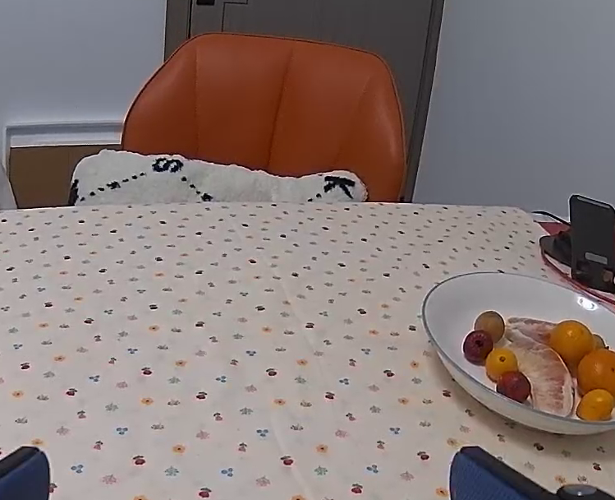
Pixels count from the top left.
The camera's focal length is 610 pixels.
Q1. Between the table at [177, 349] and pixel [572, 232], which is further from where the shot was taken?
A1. That would be pixel [572, 232].

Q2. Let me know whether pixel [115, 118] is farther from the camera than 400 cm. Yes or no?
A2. no

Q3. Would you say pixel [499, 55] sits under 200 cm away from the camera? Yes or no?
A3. yes

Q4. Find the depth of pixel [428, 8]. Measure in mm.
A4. Somewhere near 1909 mm.

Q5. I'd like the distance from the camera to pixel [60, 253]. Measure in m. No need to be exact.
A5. I'd say 0.56 m.

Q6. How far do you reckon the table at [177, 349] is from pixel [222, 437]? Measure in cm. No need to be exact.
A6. About 10 cm apart.

